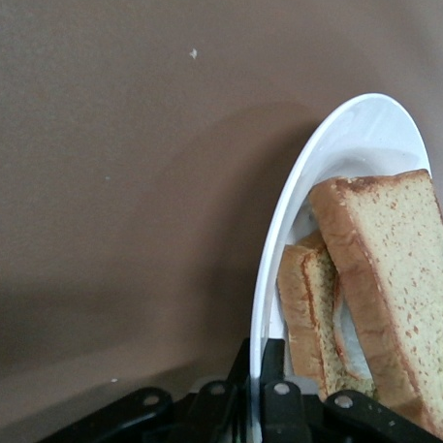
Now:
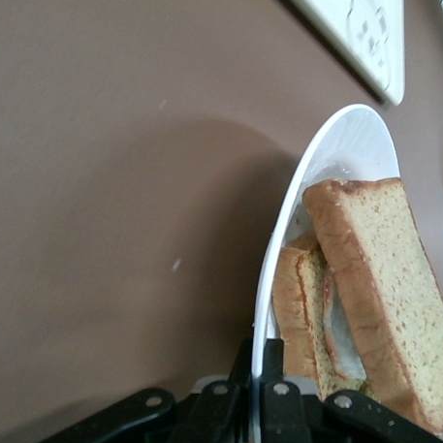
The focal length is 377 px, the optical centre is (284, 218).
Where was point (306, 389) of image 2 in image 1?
moved
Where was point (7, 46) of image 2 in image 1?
out of view
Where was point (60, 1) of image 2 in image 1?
out of view
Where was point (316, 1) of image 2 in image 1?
out of view
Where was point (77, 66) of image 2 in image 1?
out of view
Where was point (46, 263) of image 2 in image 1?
out of view
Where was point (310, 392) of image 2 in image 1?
moved
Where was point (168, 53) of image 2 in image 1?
out of view
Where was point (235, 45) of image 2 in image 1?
out of view
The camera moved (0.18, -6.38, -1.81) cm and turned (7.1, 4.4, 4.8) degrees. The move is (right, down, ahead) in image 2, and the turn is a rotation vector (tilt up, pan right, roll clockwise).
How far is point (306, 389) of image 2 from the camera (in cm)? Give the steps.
In image 1: it moved, so can't triangulate
Depth ≈ 12.7 cm
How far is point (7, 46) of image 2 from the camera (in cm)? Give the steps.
In image 1: out of view, so can't triangulate
Depth ≈ 11.8 cm
